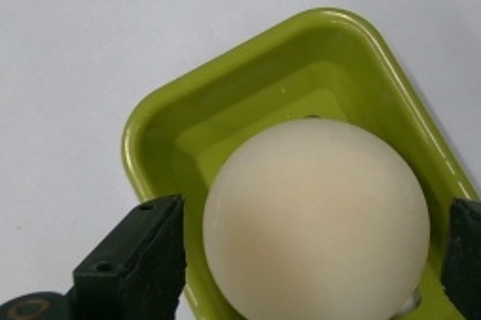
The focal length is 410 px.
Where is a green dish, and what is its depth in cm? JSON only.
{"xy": [315, 69], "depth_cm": 14.9}
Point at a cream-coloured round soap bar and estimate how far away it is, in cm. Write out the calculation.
Location: (315, 222)
Edges: (236, 151), (394, 309)
Apparent span = √((394 − 236)² + (309 − 151)²) = 223 px
True span ≈ 6.2 cm
Distance = focal length × true span / apparent span = 410 × 6.2 / 223 = 11.4 cm
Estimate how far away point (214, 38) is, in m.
0.17
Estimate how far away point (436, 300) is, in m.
0.14
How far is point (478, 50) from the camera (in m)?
0.16
